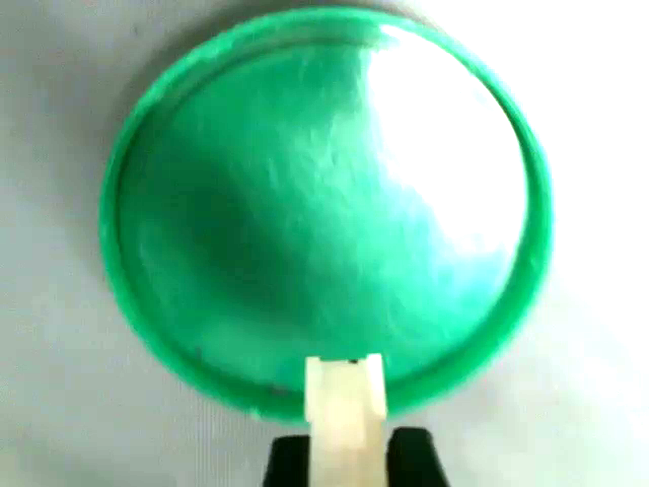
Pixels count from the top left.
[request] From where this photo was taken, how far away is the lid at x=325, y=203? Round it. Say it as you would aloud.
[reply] Twelve centimetres.
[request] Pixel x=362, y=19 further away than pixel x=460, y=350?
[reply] No.
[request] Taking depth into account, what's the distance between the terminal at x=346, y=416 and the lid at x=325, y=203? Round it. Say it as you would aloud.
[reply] Four centimetres.
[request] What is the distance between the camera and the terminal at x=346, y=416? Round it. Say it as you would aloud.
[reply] Ten centimetres.
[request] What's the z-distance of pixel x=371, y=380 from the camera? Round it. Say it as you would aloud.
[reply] Eleven centimetres.
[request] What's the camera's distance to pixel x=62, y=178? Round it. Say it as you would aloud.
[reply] Twelve centimetres.
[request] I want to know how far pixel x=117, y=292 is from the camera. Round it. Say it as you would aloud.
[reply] Thirteen centimetres.
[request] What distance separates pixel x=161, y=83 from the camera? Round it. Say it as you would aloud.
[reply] Eleven centimetres.
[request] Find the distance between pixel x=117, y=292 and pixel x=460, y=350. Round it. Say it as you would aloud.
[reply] Seven centimetres.
